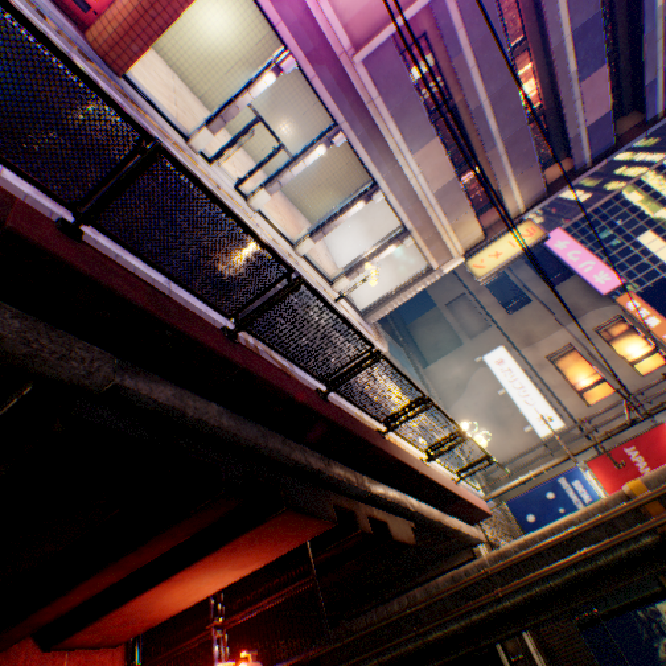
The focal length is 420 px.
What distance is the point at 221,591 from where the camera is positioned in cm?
893

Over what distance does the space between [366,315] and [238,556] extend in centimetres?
1518

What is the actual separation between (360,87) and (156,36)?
6113 mm

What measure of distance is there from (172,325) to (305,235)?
524 inches

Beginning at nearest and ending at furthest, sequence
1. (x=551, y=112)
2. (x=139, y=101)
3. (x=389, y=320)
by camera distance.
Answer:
(x=139, y=101) → (x=551, y=112) → (x=389, y=320)

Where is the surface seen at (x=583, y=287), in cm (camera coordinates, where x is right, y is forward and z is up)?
(1551, 2669, 285)

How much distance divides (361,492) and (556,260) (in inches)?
1016

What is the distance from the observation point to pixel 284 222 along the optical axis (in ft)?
63.5

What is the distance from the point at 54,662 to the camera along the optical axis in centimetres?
806

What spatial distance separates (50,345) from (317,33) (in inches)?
481

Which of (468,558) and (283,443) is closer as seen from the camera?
(283,443)

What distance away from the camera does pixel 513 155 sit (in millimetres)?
16921

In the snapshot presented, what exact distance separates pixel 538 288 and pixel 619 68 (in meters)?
13.7

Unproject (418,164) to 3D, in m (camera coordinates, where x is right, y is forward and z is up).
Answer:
(3.20, 15.94, 6.38)

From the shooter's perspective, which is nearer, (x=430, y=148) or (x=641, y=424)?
(x=430, y=148)

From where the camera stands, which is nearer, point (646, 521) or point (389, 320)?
point (646, 521)

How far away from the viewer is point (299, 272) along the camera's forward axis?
16.0 m

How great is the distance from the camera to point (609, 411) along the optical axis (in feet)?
75.1

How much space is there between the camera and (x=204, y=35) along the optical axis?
17.3 metres

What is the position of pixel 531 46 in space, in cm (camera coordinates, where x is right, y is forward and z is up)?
(727, 1547, 1050)

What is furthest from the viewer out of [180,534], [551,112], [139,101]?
[551,112]

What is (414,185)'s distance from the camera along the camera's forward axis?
54.7ft

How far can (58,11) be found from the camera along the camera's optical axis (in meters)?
10.5
